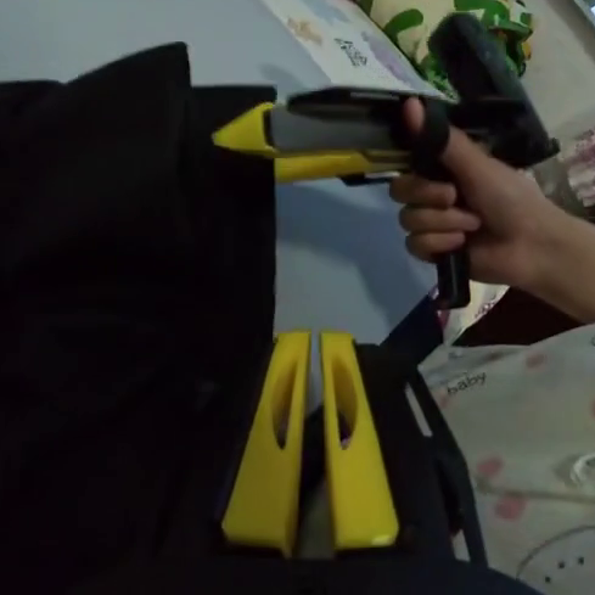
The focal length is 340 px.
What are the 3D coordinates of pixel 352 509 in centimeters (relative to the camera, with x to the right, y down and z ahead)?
(1.1, 4.4, 6.2)

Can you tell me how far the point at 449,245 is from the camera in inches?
7.85

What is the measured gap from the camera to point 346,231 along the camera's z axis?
32.3cm

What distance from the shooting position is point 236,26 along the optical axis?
35.2cm

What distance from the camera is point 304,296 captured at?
0.882 ft

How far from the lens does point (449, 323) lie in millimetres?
395

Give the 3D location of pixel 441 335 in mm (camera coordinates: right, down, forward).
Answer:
(168, 43, 377)

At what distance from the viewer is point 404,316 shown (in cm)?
33.2

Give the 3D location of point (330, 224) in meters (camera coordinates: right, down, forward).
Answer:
(0.030, -0.068, 0.314)

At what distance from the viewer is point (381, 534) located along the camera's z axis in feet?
0.186

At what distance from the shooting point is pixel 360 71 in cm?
50.6

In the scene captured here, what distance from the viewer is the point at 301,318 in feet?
0.849

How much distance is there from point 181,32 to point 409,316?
0.388 m
